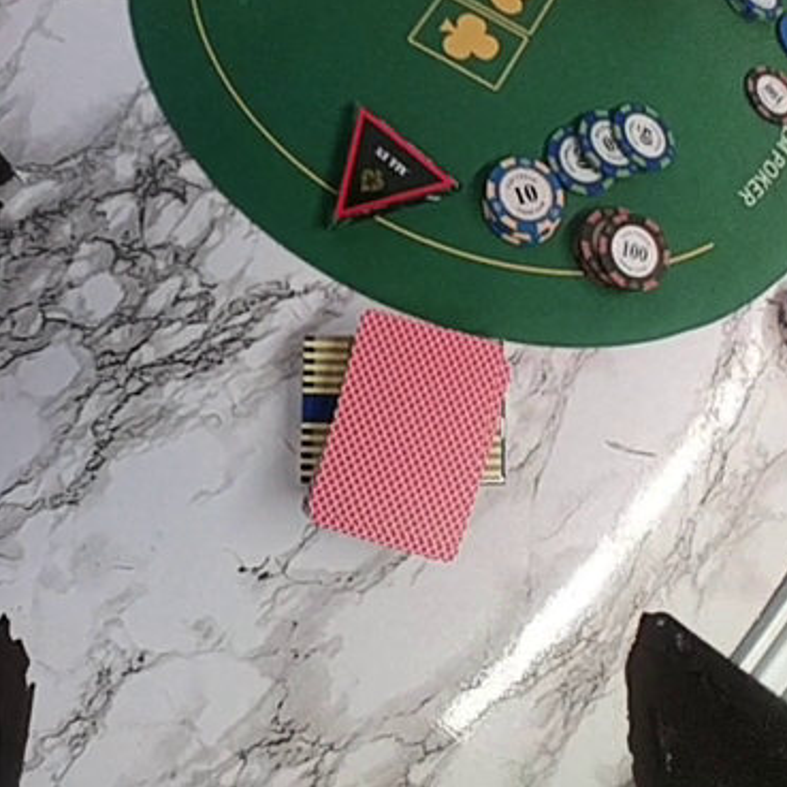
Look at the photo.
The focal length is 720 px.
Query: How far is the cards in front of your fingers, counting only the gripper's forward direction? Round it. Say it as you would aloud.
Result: Eighteen centimetres.
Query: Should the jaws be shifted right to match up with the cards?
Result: Yes.
